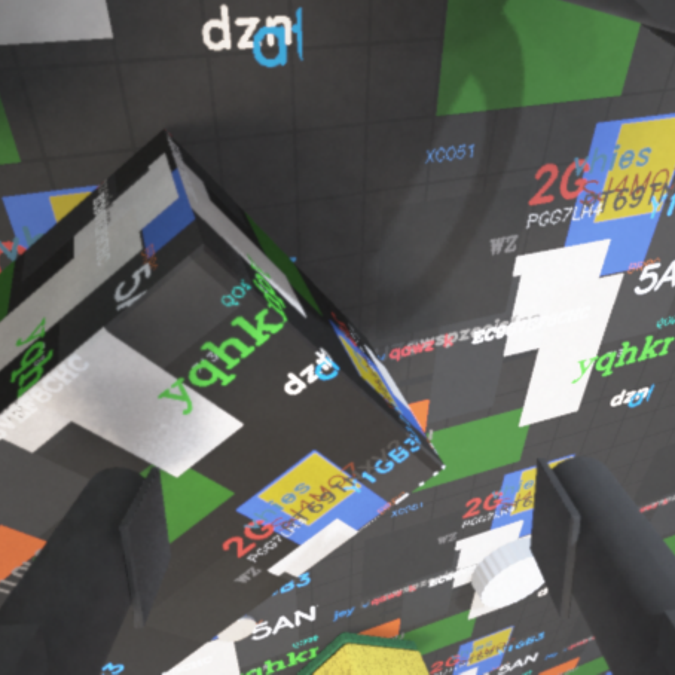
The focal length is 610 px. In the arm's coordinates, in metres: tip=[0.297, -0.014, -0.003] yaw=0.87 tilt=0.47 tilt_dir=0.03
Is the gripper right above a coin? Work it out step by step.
Coin: pixel (238, 629)
Going straight down, the gripper lands at: (305, 404)
Gap right in the image ≈ -0.031 m
Gap up in the image ≈ -0.212 m
Image right, in the arm's axes = (cos(yaw), sin(yaw)) = (cos(0.87), sin(0.87)) = (0.645, 0.764)
Image up, in the arm's axes = (-sin(yaw), cos(yaw)) = (-0.764, 0.645)
Move = gap right × image right + gap up × image up = -0.031 × (0.645, 0.764) + (-0.212) × (-0.764, 0.645) = (0.142, -0.160) m
New position = tip + move = (0.297, -0.014) + (0.142, -0.160) = (0.439, -0.174) m
Distance to move = √(0.142² + (-0.160)²) = 0.214 m
Lined up (within 0.02 m)? 0.214 ≥ 0.02, so no
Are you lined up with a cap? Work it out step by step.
Cap: pixel (506, 574)
Going straight down, the gripper lands at: (305, 404)
Gap right in the image ≈ 0.123 m
Gap up in the image ≈ -0.235 m
Image right, in the arm's axes = (cos(yaw), sin(yaw)) = (cos(0.87), sin(0.87)) = (0.645, 0.764)
Image up, in the arm's axes = (-sin(yaw), cos(yaw)) = (-0.764, 0.645)
Move = gap right × image right + gap up × image up = 0.123 × (0.645, 0.764) + (-0.235) × (-0.764, 0.645) = (0.259, -0.058) m
New position = tip + move = (0.297, -0.014) + (0.259, -0.058) = (0.556, -0.072) m
Distance to move = √(0.259² + (-0.058)²) = 0.265 m
Lined up (within 0.02 m)? 0.265 ≥ 0.02, so no
